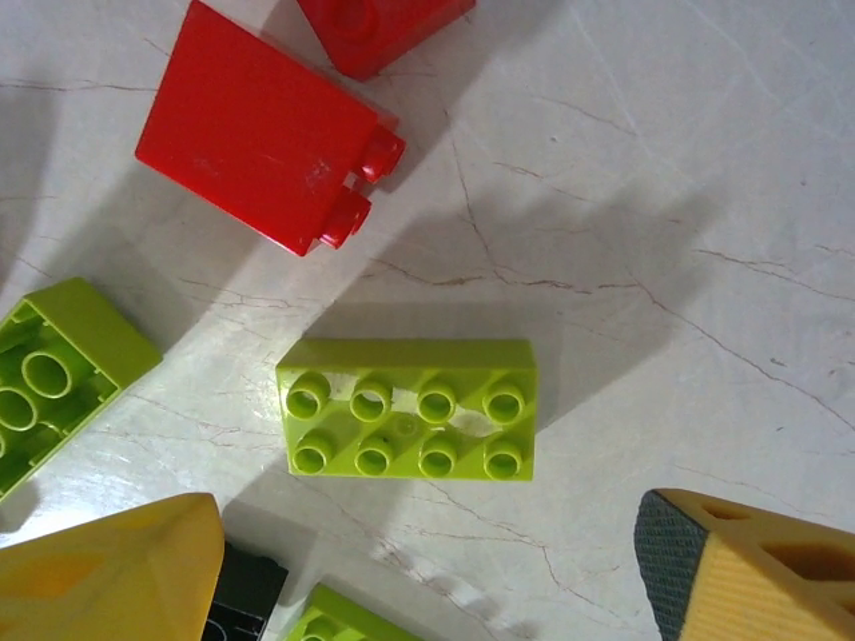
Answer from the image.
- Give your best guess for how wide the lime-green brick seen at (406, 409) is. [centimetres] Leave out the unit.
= 3.5
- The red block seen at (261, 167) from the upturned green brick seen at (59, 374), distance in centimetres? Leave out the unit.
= 8.5
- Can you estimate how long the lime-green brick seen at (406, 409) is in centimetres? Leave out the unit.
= 6.2
